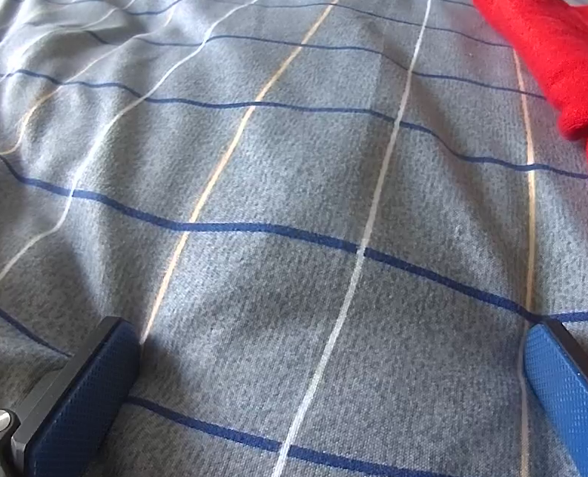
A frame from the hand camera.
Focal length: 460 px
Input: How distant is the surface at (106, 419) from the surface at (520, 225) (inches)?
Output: Looks like 4.2 inches.
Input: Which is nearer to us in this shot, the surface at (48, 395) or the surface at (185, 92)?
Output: The surface at (48, 395), I think.
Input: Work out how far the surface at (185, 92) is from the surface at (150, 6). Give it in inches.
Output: The distance is about 5.1 inches.
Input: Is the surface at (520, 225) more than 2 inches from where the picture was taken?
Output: Yes.
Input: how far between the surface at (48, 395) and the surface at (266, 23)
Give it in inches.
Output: 7.4 inches or so.
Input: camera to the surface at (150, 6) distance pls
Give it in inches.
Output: Around 9.7 inches.
